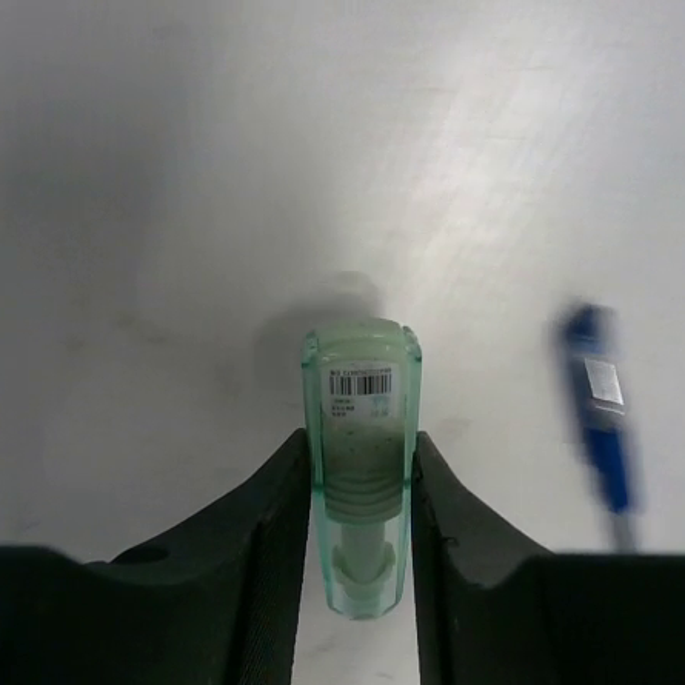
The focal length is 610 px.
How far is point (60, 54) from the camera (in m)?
0.13
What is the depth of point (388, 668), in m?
0.20
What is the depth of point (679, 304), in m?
0.17
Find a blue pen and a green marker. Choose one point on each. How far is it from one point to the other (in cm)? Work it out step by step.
Blue pen: at (599, 404), depth ≈ 16.9 cm
Green marker: at (360, 365), depth ≈ 12.2 cm
Offset across the image ≈ 6.6 cm
Depth offset = 16.9 − 12.2 = 4.7 cm
Distance = √(offset across the image² + depth offset²) = √(6.6² + 4.7²) = 8.1 cm
